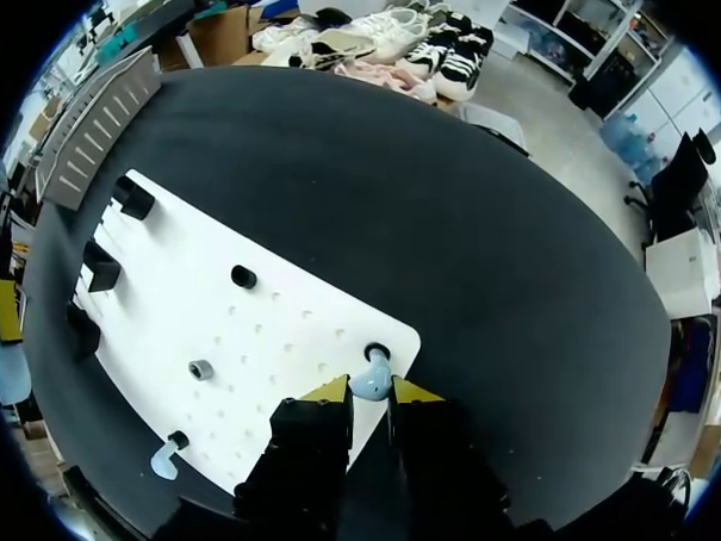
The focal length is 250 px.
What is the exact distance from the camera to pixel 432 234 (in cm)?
14.6

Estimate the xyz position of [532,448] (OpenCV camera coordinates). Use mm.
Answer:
(121, 126, 113)

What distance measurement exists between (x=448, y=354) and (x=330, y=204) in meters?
0.113

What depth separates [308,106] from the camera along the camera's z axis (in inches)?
6.75

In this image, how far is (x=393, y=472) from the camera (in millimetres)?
112

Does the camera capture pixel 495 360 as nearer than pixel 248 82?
Yes

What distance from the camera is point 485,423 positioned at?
120 mm

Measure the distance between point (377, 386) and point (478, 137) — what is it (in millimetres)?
193

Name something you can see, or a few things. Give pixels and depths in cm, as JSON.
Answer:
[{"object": "earbud", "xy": [368, 380], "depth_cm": 9.5}]

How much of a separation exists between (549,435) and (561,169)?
1653mm

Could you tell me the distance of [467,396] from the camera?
0.124 metres

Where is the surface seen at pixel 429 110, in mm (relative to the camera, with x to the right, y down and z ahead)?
(55, -134, 172)

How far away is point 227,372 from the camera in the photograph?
0.119 m

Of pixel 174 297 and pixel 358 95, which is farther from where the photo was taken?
pixel 358 95

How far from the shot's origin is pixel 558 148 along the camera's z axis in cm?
113.6

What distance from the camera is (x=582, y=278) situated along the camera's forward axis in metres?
0.142

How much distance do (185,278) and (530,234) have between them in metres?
0.234

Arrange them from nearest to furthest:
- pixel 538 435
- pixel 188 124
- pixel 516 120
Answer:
pixel 538 435, pixel 188 124, pixel 516 120
